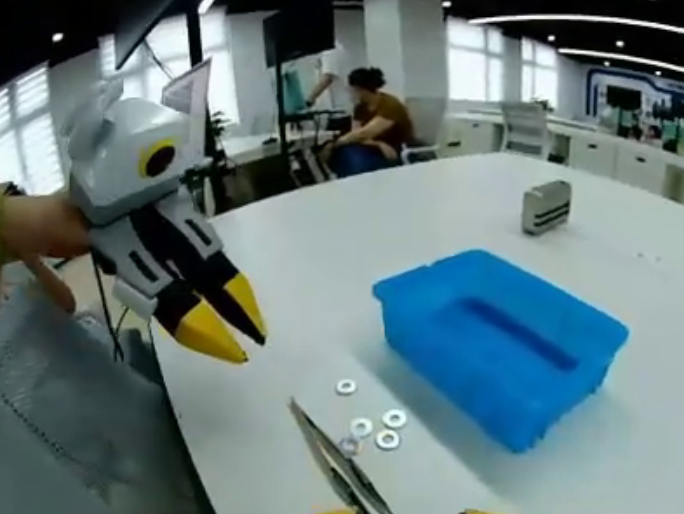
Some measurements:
1. Say how far the tweezers at (x=343, y=462) is from the spot at (x=470, y=445).
0.081 meters.
2. Say how far the spot at (x=256, y=183) is from the spot at (x=455, y=438).
2.812 meters.
3. Say how far the spot at (x=566, y=330) is from the spot at (x=507, y=338).
0.053 meters.
4. Say how far the spot at (x=260, y=79) is from the spot at (x=559, y=297).
4.604 meters.
5. is the camera less than 0.15 meters away from the spot at (x=507, y=338)
No.
6. Work out which of the spot at (x=566, y=330) and the spot at (x=470, y=445) is closer to the camera.
The spot at (x=470, y=445).
7. For this image, determine the depth of the tweezers at (x=343, y=462).
0.197 meters.
